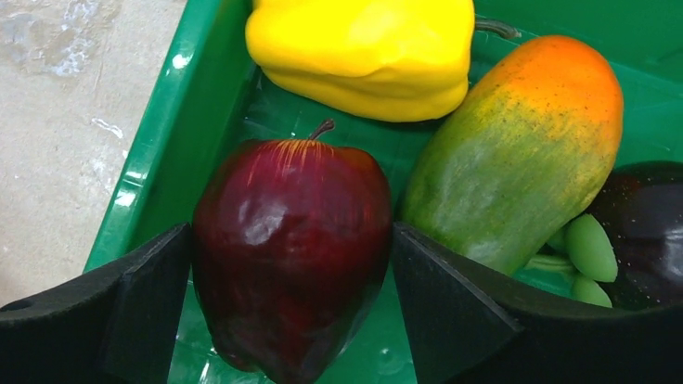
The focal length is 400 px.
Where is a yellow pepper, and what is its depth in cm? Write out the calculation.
Pixel: (362, 22)
Edges: (246, 30), (473, 30)
Size in the image = 473 − 246 = 227 px
Real size ≈ 8.1 cm
Depth = focal length × real size / size in the image = 400 × 8.1 / 227 = 14.3 cm
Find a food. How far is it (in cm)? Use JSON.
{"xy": [293, 219], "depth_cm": 11.9}
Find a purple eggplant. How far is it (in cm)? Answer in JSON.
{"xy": [635, 208], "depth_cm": 14.4}
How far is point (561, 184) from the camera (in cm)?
14.2
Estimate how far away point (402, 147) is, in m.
0.195
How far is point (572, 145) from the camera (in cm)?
14.1
